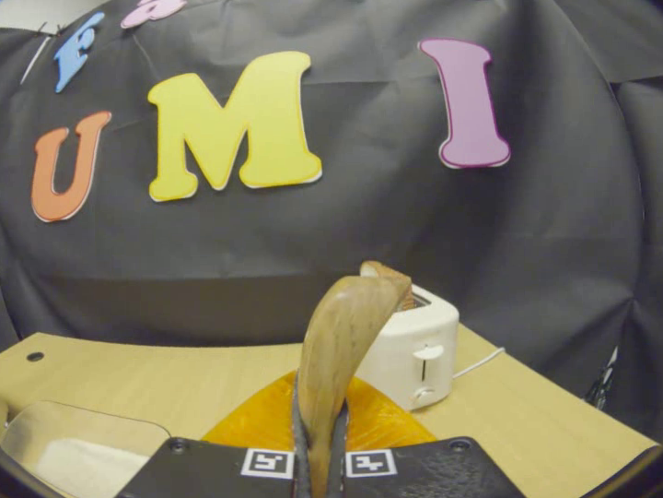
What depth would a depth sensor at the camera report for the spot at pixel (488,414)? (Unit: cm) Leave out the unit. 30.5
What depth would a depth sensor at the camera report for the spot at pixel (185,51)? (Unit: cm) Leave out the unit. 49.6
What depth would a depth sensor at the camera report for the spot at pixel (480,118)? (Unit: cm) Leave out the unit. 46.4
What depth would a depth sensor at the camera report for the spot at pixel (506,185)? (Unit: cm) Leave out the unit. 50.1
